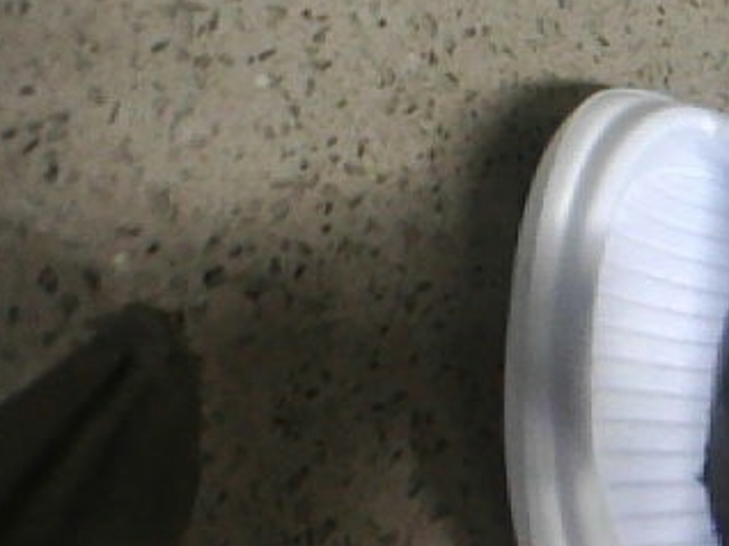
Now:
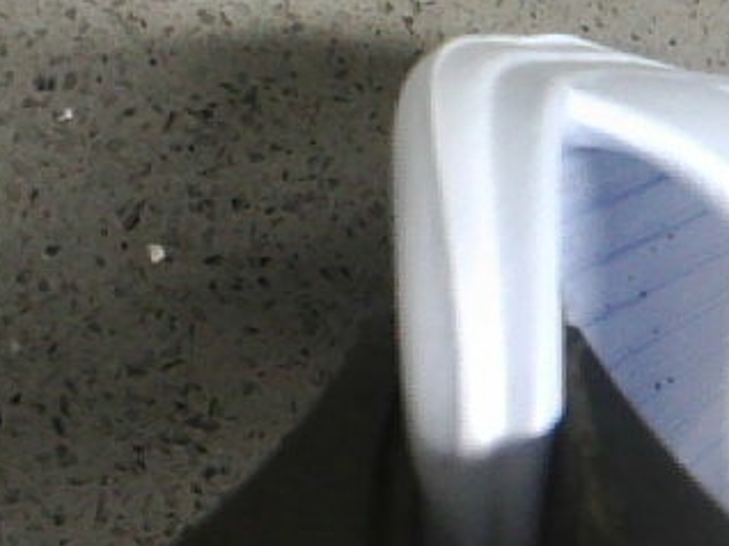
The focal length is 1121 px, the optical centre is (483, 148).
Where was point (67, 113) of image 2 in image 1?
hidden
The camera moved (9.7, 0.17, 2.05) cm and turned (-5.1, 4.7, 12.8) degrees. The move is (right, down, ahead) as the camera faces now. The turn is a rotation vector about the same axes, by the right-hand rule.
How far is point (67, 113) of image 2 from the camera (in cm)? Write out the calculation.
Match in image 1: hidden, so can't triangulate
Depth by eye ≈ 18.6 cm
